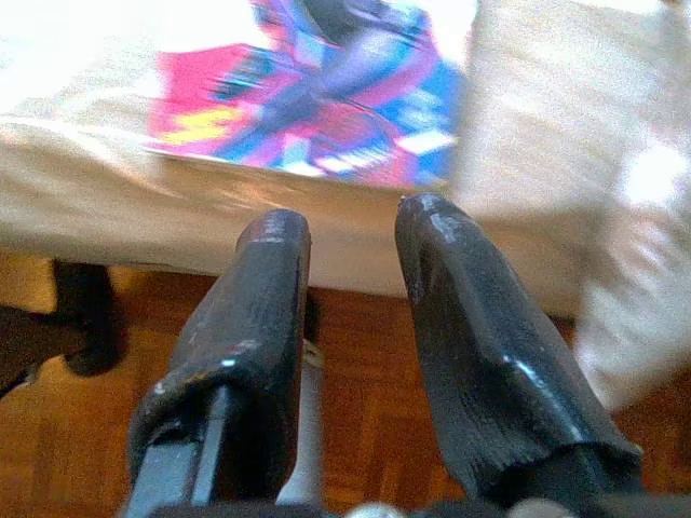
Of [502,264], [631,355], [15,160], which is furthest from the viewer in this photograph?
[15,160]

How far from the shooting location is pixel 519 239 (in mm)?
239

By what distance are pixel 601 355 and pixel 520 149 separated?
114 mm

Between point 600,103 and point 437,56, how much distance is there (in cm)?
9.0

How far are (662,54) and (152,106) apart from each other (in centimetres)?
26.8

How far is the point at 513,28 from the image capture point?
22.4 centimetres

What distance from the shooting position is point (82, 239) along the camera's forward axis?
262 mm

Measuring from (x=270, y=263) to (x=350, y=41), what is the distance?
0.19 metres

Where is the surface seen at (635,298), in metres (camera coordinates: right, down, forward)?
(0.143, 0.021, 0.205)

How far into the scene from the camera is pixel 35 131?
23.3 cm

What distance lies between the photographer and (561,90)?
0.735 feet

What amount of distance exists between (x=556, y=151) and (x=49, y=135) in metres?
0.27

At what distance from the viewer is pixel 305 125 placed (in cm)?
22.1

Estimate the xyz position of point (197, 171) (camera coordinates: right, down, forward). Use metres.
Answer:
(-0.077, -0.045, 0.231)

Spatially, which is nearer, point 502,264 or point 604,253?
point 502,264

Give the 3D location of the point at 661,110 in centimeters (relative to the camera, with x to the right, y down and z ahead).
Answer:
(15.8, -7.1, 20.8)

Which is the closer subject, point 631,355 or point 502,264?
point 502,264

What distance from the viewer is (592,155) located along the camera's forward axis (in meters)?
0.22

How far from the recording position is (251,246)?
0.07 meters

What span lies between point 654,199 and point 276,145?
18.3 cm

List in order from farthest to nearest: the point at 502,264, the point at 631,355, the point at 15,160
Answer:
the point at 15,160 → the point at 631,355 → the point at 502,264

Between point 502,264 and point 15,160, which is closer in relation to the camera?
point 502,264

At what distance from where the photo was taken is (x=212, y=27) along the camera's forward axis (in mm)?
222
